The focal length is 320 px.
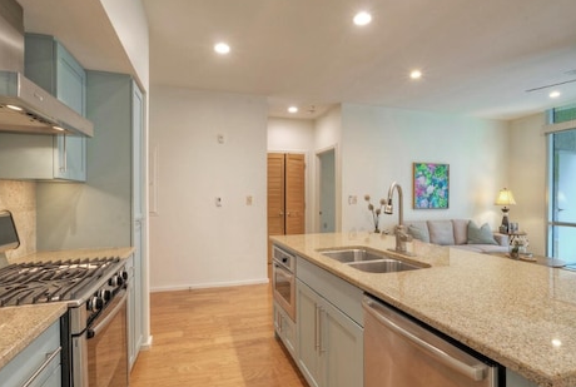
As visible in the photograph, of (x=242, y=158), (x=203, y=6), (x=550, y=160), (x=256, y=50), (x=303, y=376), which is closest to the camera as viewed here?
(x=303, y=376)

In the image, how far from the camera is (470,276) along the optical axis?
1.38 meters

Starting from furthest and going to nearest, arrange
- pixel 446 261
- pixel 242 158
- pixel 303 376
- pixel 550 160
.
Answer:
pixel 550 160
pixel 242 158
pixel 303 376
pixel 446 261

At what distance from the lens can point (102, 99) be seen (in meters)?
2.25

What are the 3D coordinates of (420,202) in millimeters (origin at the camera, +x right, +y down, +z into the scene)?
(2287, 173, 5445)

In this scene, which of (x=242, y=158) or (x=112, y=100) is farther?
(x=242, y=158)

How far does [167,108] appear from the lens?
14.0ft

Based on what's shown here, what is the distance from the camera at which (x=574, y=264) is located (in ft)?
16.7

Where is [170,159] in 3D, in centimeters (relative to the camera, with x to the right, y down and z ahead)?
(-155, -43, 423)

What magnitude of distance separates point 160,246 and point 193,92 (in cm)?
211

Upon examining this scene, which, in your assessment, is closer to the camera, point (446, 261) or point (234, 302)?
point (446, 261)

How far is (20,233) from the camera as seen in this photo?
189 cm

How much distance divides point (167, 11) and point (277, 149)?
11.3ft

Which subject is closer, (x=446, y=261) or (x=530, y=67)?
(x=446, y=261)

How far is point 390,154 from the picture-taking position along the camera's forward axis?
5294 mm

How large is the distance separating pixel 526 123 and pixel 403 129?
2359 mm

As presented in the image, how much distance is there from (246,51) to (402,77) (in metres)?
1.97

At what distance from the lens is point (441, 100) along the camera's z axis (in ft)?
16.4

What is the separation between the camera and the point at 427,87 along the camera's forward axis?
4.37 m

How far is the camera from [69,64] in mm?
1964

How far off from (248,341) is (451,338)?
213cm

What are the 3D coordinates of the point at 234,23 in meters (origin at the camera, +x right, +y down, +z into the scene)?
(-0.45, -1.43, 2.79)

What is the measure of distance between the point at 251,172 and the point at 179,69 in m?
1.56
